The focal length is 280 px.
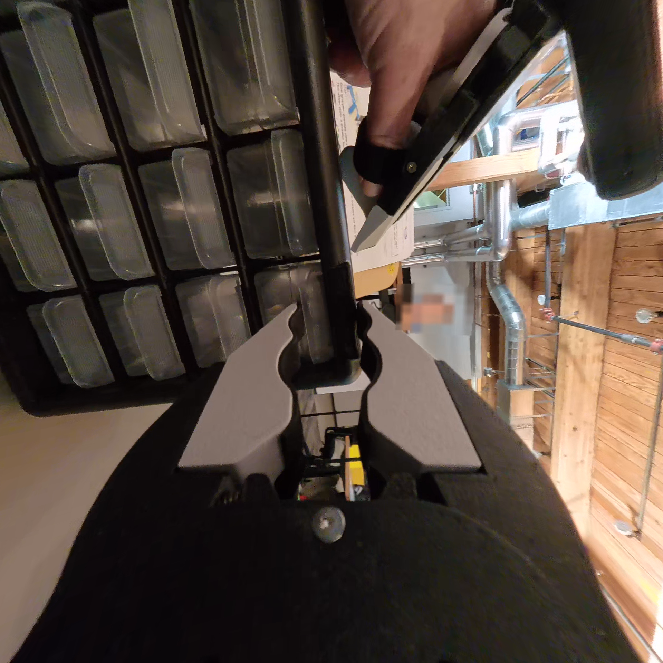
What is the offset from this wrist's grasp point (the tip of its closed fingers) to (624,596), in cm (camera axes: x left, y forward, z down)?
(-313.5, 282.4, 284.7)

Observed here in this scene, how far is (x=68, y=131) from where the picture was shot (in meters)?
0.130

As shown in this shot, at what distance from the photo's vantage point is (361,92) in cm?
43.0

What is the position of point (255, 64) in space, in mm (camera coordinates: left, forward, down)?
(32, 119, -114)

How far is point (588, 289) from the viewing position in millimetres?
2754

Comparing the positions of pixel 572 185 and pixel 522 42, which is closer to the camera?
pixel 522 42

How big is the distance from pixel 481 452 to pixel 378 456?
0.080 ft

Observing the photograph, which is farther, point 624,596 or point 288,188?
point 624,596

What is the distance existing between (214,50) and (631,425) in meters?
4.071

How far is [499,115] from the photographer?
2.771 metres

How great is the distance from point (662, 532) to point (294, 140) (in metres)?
4.310

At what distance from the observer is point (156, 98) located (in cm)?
12.4

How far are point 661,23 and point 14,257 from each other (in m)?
2.994

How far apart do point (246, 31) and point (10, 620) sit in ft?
1.070

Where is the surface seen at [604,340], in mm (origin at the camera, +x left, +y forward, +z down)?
(-2819, 2876, 95)

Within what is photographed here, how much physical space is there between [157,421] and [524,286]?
4.801m

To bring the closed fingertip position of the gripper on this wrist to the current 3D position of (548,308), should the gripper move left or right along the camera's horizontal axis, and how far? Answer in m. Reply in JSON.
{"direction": "right", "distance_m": 2.206}

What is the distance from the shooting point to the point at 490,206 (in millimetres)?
2935

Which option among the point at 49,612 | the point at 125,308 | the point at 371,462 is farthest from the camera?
the point at 125,308

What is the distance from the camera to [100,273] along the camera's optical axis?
0.156 metres

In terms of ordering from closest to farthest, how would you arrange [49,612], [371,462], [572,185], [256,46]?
[49,612] → [371,462] → [256,46] → [572,185]

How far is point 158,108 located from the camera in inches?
4.93

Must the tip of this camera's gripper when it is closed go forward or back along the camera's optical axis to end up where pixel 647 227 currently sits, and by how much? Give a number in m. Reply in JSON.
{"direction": "forward", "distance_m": 2.226}

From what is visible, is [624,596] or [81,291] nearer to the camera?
[81,291]

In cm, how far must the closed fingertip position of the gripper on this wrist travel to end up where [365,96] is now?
45.8

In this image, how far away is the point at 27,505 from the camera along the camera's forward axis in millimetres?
172

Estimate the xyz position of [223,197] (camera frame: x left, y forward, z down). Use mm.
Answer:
(54, 139, -67)
